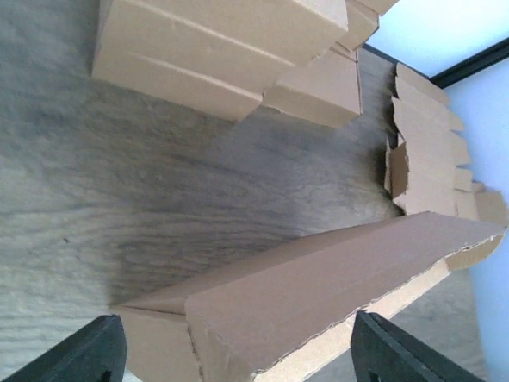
Input: Point the gripper at the doubled cardboard at column 294, row 30: going by the camera picture, up or down?
Output: up
Input: What is the forward (approach-axis) distance from the jaw tips to the doubled cardboard at column 294, row 30?
Output: 10.4 inches
Input: Left or right of the claw is the doubled cardboard at column 294, row 30?
Output: right
Input: State the lateral offset of the half-formed paper box at column 225, row 341 with respect to the gripper tips.
Output: 0.2 inches left
Input: how much further forward from the jaw tips to the half-formed paper box at column 225, row 341
Output: 1.3 inches
